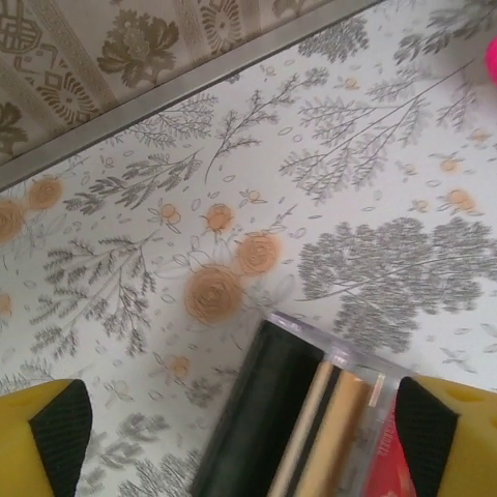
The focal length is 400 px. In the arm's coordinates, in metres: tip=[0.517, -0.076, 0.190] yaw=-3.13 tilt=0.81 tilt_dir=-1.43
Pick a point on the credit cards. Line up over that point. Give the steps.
Credit cards: at (315, 434)
Going straight down, the gripper lands at: (270, 396)
Error right in the image ~ 0.021 m
Error up in the image ~ -0.017 m
Image right, in the arm's axes = (cos(yaw), sin(yaw)) = (cos(-3.13), sin(-3.13)) = (-1.000, -0.012)
Image up, in the arm's axes = (-sin(yaw), cos(yaw)) = (0.012, -1.000)
Move = error right * image right + error up * image up = 0.021 * (-1.000, -0.012) + (-0.017) * (0.012, -1.000) = (-0.021, 0.017) m
Target = tip + move = (0.517, -0.076) + (-0.021, 0.017) = (0.496, -0.059) m
Length of the move = sqrt((-0.021)**2 + 0.017**2) = 0.027 m
Lined up before the move (within 0.02 m)? 0.027 >= 0.02, so no
